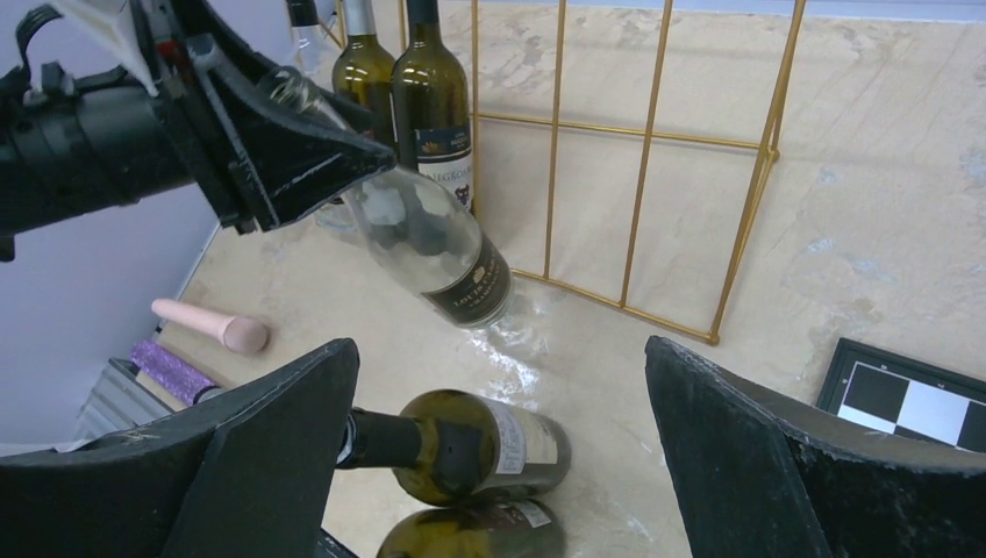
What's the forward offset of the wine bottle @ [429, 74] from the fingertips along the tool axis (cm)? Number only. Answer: 36.8
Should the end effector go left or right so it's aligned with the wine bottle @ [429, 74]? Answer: left
